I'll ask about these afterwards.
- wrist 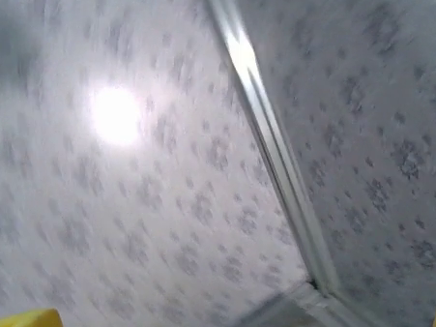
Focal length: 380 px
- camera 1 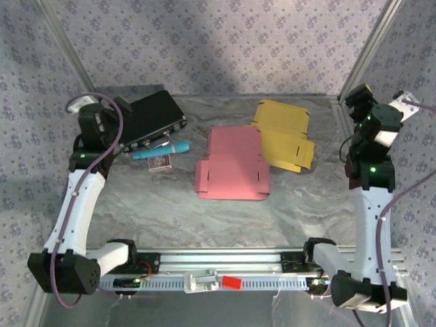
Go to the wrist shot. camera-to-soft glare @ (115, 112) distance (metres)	0.507
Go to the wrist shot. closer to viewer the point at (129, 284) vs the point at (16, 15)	point at (16, 15)
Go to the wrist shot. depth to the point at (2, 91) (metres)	0.454
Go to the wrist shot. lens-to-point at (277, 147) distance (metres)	0.587
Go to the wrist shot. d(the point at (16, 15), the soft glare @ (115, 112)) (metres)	0.149
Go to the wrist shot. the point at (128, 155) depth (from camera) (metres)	0.525
